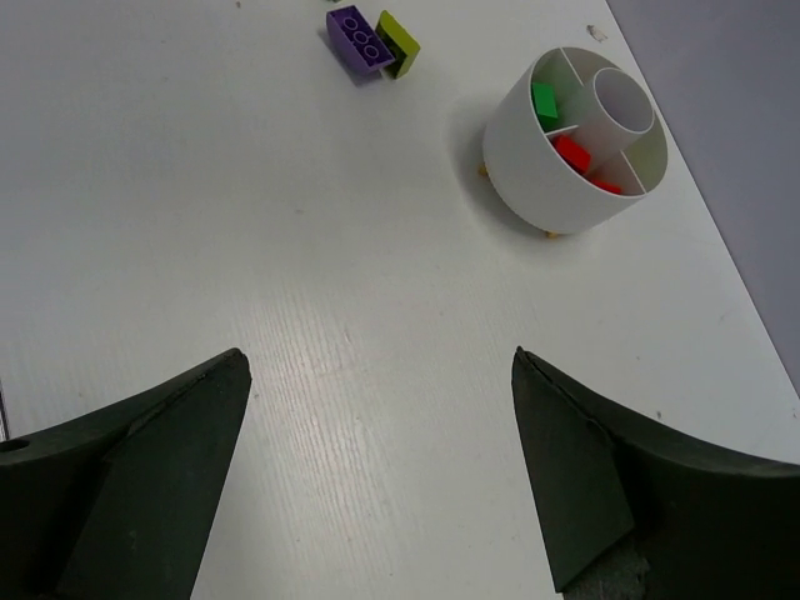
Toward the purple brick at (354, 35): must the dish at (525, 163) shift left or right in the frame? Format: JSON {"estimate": "left"}
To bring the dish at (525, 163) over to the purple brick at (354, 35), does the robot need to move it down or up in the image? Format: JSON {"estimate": "up"}
